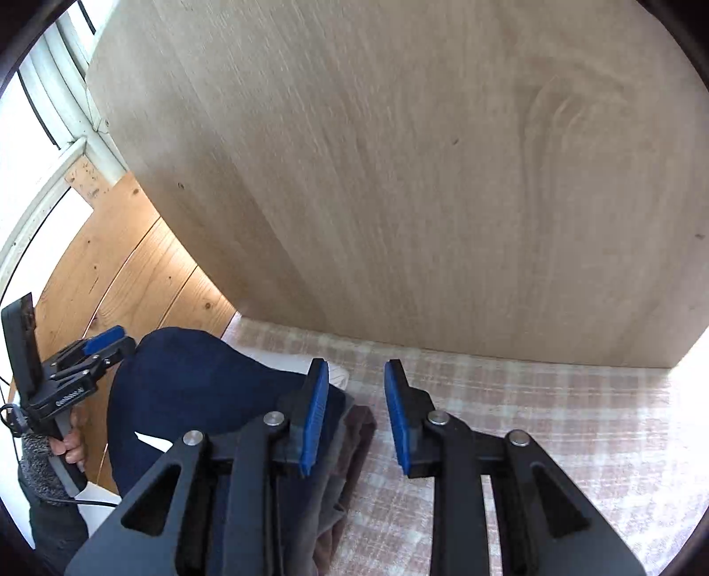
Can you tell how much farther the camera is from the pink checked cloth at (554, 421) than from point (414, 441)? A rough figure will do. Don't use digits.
eighty-five millimetres

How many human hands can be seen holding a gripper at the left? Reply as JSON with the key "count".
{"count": 1}

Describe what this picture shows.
A gripper's two jaws reach over a checked cloth beside a pile of fabric with navy on top, with a wooden panel behind and a person's hand holding another gripper at the left.

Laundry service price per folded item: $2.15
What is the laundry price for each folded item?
$2.15

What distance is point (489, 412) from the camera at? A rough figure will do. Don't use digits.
one hundred eighty-six millimetres

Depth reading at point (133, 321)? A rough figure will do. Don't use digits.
two hundred sixty-five millimetres

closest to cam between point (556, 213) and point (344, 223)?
point (556, 213)

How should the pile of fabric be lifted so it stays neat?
Support it from underneath

